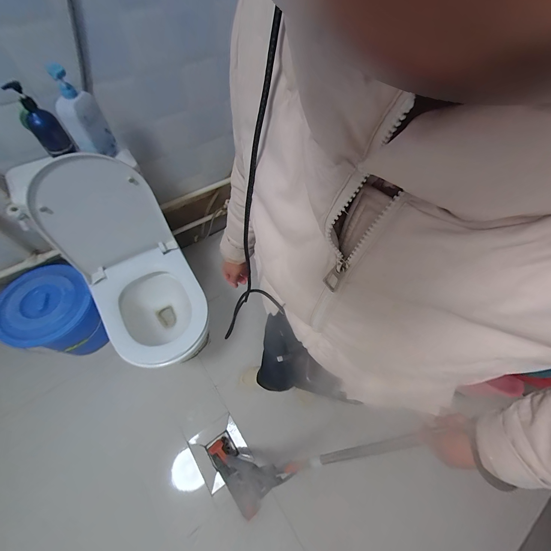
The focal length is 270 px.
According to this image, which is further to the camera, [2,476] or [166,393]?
[166,393]

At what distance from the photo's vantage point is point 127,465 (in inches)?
53.85

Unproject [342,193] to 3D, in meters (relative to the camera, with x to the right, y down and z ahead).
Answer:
(0.042, -0.052, 0.168)

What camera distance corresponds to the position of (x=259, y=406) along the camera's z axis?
114.6 cm

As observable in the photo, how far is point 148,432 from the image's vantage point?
1.47 m

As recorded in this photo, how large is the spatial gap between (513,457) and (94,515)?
168.1 cm

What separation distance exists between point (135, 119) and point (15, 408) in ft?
4.27

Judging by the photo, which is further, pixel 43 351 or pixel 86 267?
pixel 43 351

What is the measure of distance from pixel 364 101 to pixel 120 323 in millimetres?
1139

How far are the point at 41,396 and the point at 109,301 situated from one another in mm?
650

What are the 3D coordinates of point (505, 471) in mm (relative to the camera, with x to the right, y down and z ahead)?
(295, 252, 342)

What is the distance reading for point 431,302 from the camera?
0.17 m

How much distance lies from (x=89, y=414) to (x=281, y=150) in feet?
5.31

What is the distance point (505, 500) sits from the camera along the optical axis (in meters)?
1.07

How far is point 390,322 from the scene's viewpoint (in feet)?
0.64

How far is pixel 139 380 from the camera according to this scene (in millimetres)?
1474

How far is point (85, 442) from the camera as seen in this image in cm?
127.7

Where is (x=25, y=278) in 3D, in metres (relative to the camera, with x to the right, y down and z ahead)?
(-1.014, 0.011, 1.079)

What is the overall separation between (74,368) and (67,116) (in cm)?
110.0

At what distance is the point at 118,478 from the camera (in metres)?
1.33

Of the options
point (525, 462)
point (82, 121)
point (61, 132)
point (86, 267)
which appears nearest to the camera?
point (525, 462)

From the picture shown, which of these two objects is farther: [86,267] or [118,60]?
[86,267]

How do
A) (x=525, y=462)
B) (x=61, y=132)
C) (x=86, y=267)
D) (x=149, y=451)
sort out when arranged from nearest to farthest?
(x=525, y=462) < (x=61, y=132) < (x=86, y=267) < (x=149, y=451)
